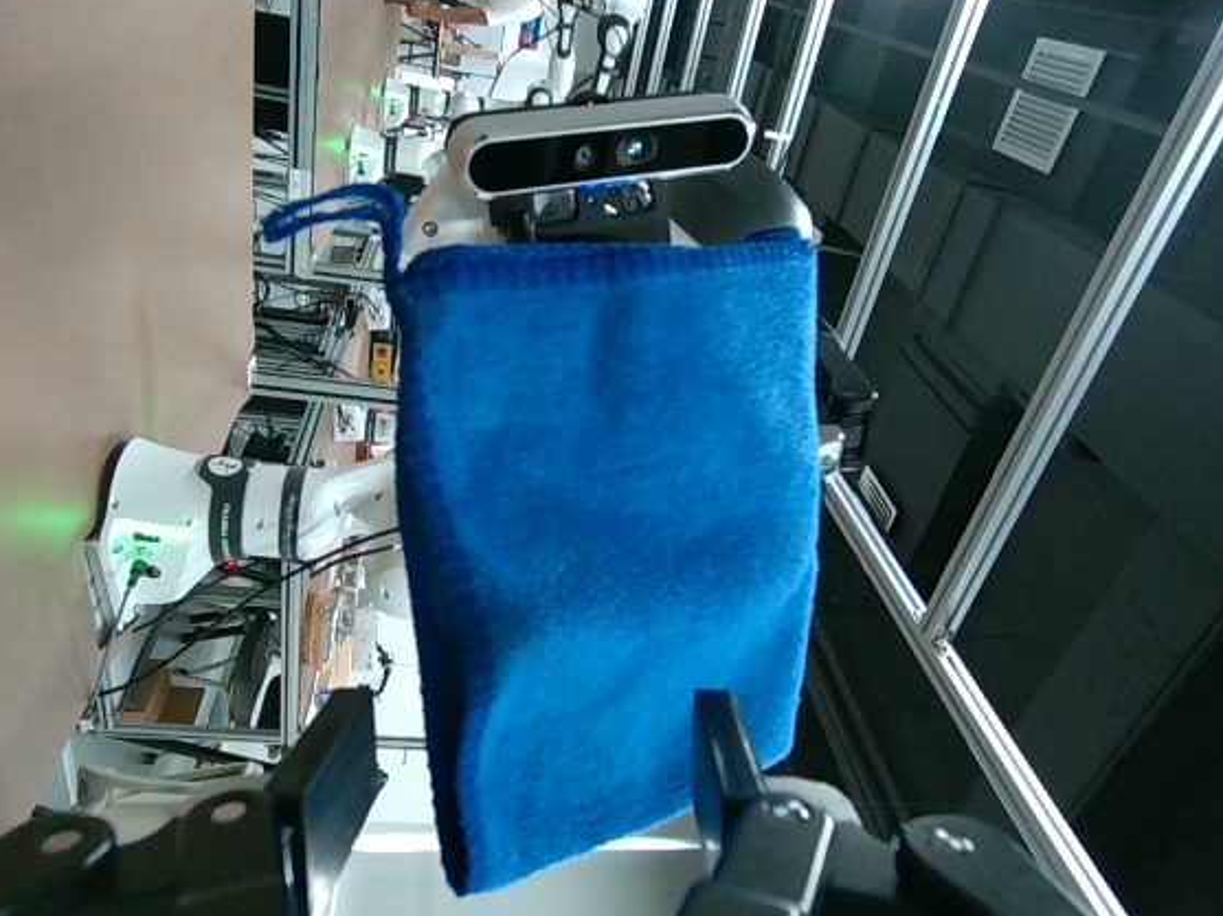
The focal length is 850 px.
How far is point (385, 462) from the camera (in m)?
1.094
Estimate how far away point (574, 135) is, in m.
0.307
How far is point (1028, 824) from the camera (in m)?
1.046
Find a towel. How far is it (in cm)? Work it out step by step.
Position in the image: (613, 541)
Edge pixels: (599, 245), (616, 836)
Apparent span = √((616 − 599)² + (836 − 245)²) = 591 px
Physical span ≈ 12.6 cm
Distance = focal length × physical span ÷ apparent span = 850 × 12.6 ÷ 591 = 18.1 cm
